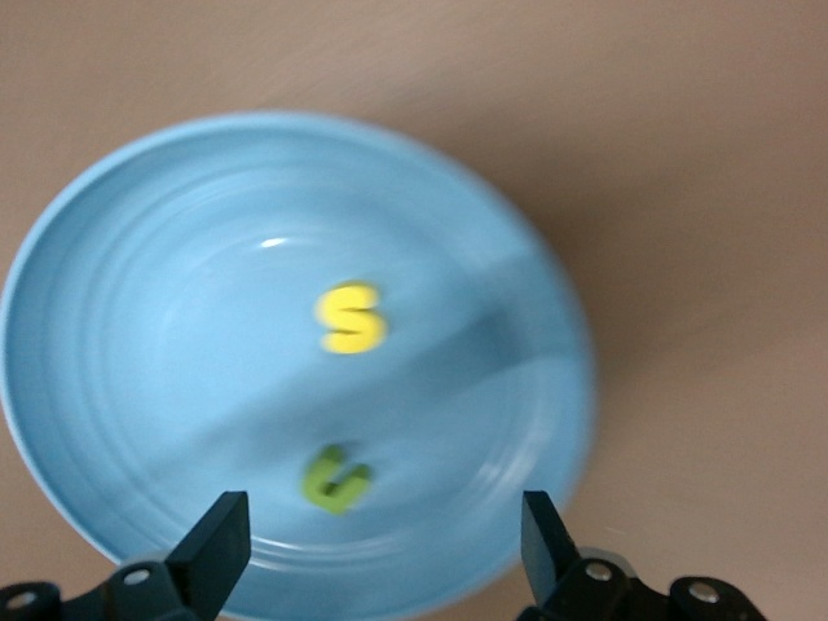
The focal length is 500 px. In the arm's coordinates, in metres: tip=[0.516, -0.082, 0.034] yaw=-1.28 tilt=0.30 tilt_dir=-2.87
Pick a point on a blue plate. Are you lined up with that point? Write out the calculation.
Blue plate: at (117, 259)
Where the gripper would land: (391, 443)
Offset right in the image ≈ -0.089 m
Offset up in the image ≈ 0.077 m
Image right, in the arm's axes = (cos(yaw), sin(yaw)) = (cos(-1.28), sin(-1.28)) = (0.287, -0.958)
Image up, in the arm's axes = (-sin(yaw), cos(yaw)) = (0.958, 0.287)
Move = offset right · image right + offset up · image up = -0.089 · (0.287, -0.958) + 0.077 · (0.958, 0.287) = (0.048, 0.107) m
Target = tip + move = (0.516, -0.082) + (0.048, 0.107) = (0.564, 0.025) m
Distance to move = √(0.048² + 0.107²) = 0.117 m
Lined up (within 0.02 m)? 0.117 ≥ 0.02, so no
